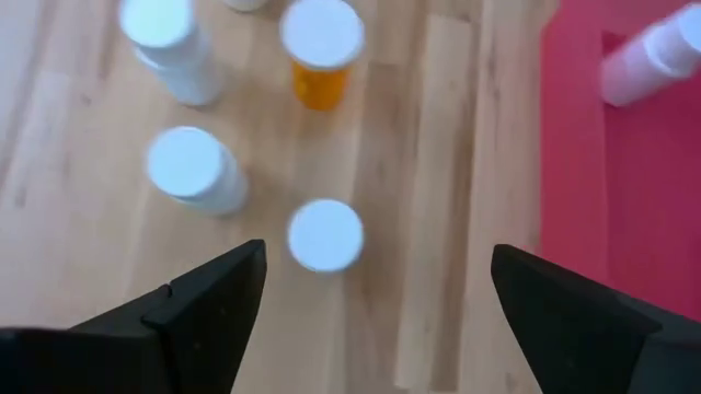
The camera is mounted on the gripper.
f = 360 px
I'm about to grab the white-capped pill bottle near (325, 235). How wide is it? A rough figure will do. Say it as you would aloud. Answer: thirty-seven millimetres
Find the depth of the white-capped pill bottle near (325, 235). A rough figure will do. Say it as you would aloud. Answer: one hundred seventy-five millimetres
